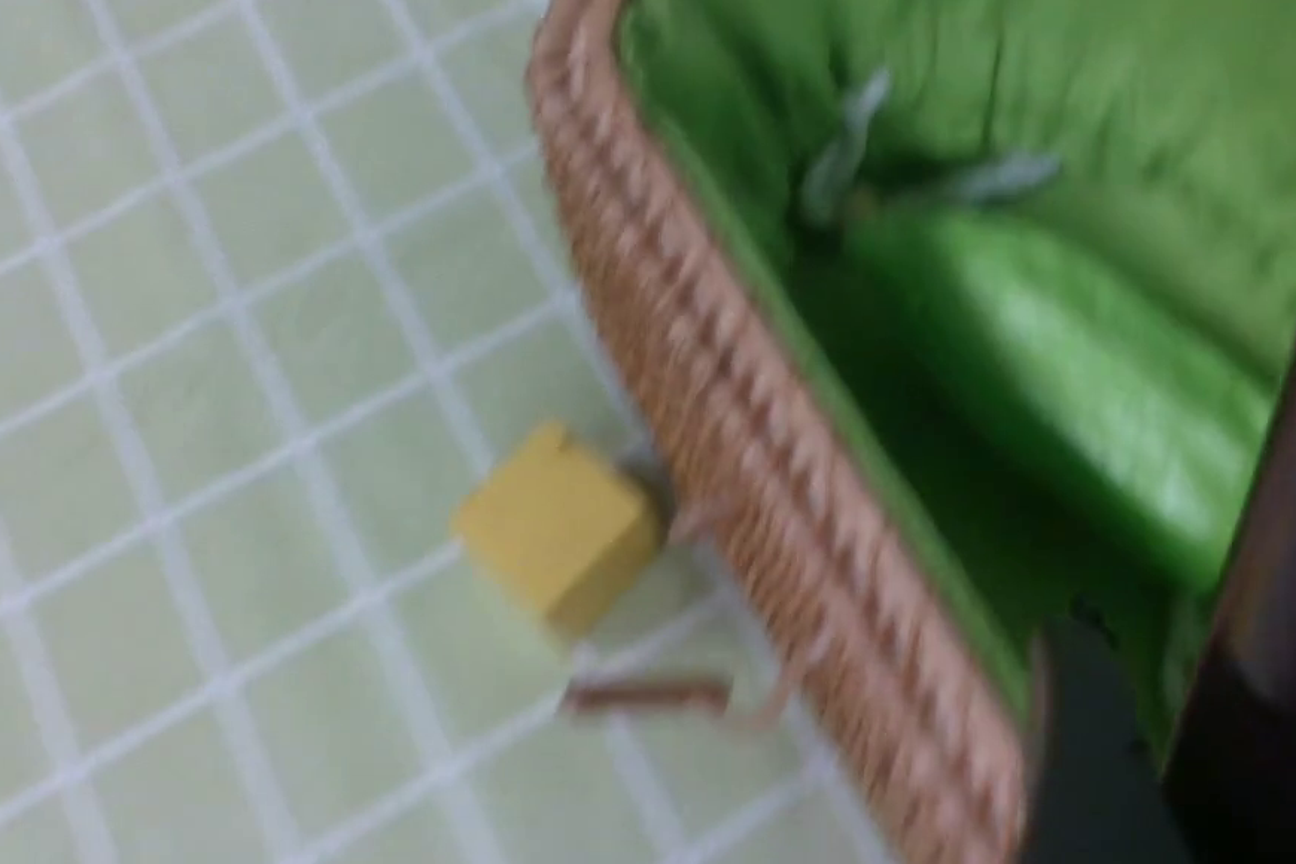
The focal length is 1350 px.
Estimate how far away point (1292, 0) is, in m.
0.288
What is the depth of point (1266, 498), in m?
0.091
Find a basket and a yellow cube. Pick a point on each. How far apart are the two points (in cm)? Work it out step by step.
Basket: pixel (915, 715), depth ≈ 22.2 cm
Yellow cube: pixel (557, 525), depth ≈ 31.9 cm
Difference in the image plane ≈ 8.0 cm
Depth difference = 31.9 − 22.2 = 9.7 cm
Total distance = √(difference in the image plane² + depth difference²) = √(8.0² + 9.7²) = 12.6 cm
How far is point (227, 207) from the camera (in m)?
0.409
